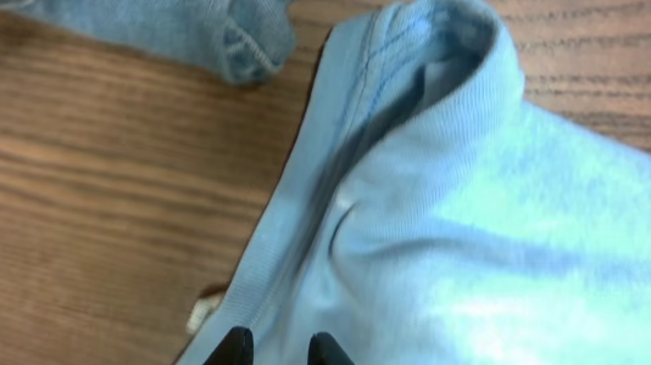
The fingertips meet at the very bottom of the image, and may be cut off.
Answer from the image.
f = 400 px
* **the blue fabric at (461, 242) L/R of the fingertips:** Right.
* **the blue fabric at (461, 242) forward offset from the jaw tips along the approach axis:** 1.6 inches.
